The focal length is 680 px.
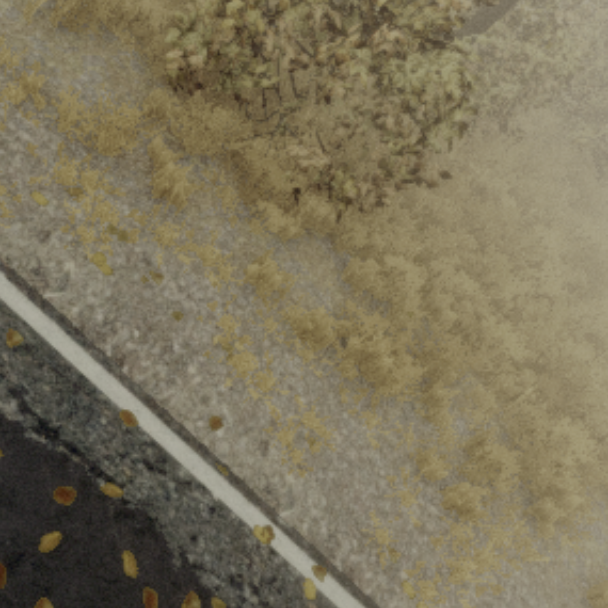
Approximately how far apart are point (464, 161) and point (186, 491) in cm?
730

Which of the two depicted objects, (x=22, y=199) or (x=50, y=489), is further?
(x=22, y=199)

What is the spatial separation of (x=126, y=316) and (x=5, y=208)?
128 centimetres

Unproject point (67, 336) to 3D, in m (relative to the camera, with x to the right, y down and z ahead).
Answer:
(-1.74, 0.23, 4.80)

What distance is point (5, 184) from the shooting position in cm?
524

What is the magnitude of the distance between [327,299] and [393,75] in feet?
7.50

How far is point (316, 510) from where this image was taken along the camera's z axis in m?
5.71

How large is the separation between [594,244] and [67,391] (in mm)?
10599

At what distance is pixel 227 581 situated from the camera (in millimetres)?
4688

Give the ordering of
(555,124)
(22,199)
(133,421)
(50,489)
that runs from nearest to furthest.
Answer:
(50,489) → (133,421) → (22,199) → (555,124)

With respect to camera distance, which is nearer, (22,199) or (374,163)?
(22,199)

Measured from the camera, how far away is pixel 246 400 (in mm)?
5777

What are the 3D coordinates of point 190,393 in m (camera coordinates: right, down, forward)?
(-0.93, 0.71, 5.44)

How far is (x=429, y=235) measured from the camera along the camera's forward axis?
900cm

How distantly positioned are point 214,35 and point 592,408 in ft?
20.9

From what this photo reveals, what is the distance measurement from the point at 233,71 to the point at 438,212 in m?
3.62

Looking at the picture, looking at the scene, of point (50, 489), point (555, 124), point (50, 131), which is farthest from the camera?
point (555, 124)

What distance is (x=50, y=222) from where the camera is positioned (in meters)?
5.36

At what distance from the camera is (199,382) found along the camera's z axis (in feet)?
18.2

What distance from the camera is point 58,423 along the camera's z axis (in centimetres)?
441

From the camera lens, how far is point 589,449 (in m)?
8.64

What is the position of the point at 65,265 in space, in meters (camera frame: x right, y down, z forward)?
(-1.92, -0.31, 5.23)

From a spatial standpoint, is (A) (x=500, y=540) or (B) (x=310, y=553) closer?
(B) (x=310, y=553)
